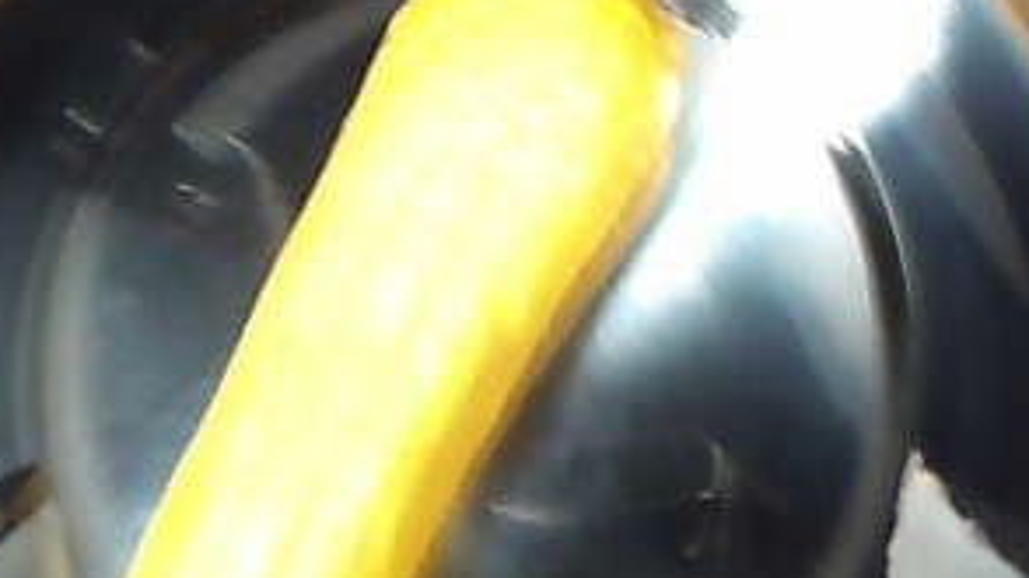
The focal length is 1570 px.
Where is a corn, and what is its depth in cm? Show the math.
Pixel: (488, 187)
Endpoints: (233, 356), (475, 474)
Apparent size = sqrt((475 - 233)^2 + (474 - 356)^2) = 269 px
Actual size ≈ 3.5 cm
Distance = focal length * actual size / apparent size = 1570 * 3.5 / 269 = 20.4 cm
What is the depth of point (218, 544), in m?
0.190
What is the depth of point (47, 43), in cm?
23.0
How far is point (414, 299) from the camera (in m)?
0.191
